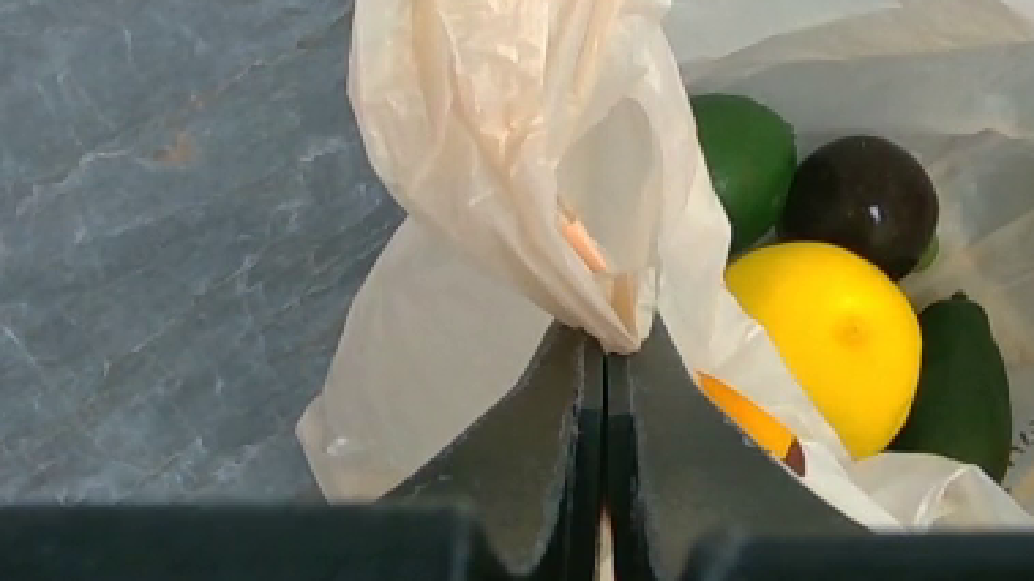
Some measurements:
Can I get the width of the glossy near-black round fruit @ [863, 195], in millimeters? Approximately 48 millimeters
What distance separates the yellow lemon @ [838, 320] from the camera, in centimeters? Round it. Approximately 32 centimeters
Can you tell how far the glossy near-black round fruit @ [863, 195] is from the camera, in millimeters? Approximately 349 millimeters
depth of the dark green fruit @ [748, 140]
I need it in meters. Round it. Approximately 0.34 meters
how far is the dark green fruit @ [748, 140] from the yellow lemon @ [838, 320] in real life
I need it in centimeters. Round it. Approximately 6 centimeters
